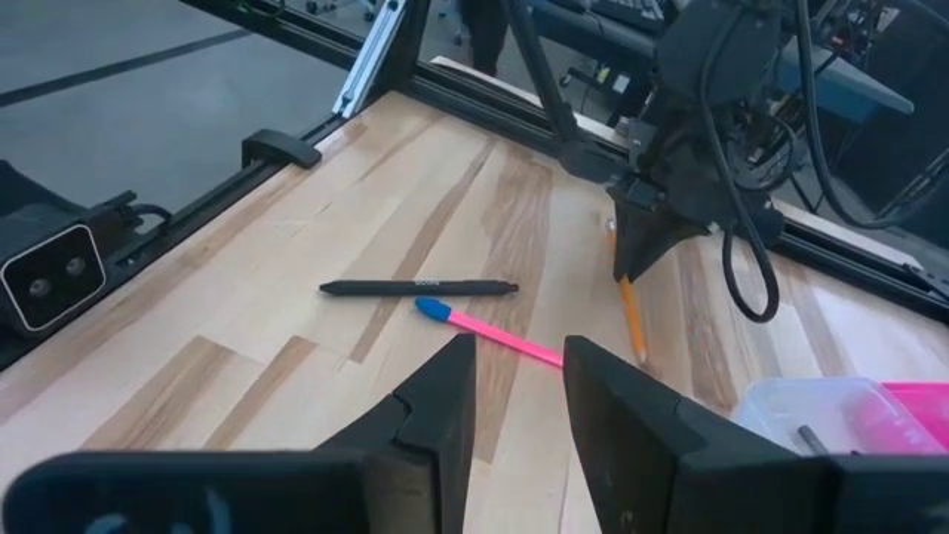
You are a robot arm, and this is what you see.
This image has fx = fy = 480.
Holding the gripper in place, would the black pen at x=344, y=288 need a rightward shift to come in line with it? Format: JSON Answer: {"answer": true}
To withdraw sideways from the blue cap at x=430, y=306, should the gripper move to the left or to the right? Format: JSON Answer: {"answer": "right"}
